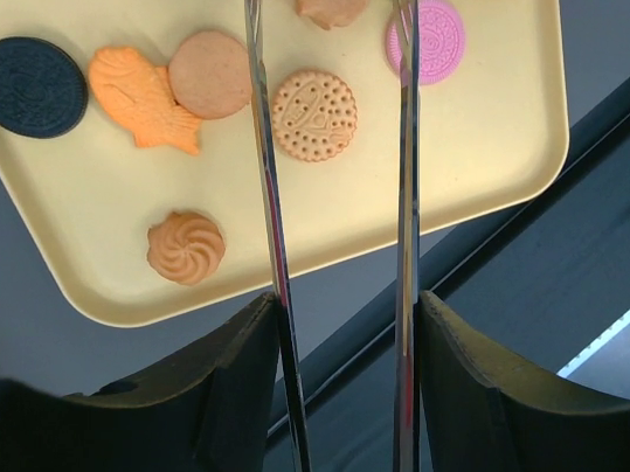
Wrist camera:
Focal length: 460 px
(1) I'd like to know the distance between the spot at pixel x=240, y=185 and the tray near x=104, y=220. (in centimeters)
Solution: 7.6 cm
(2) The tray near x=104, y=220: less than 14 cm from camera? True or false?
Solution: false
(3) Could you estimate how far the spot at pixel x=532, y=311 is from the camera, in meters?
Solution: 0.319 m
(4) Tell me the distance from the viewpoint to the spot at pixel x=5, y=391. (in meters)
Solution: 0.038 m
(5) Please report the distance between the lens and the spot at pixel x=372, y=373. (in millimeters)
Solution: 315 mm
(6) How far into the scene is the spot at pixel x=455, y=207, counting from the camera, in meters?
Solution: 0.285 m
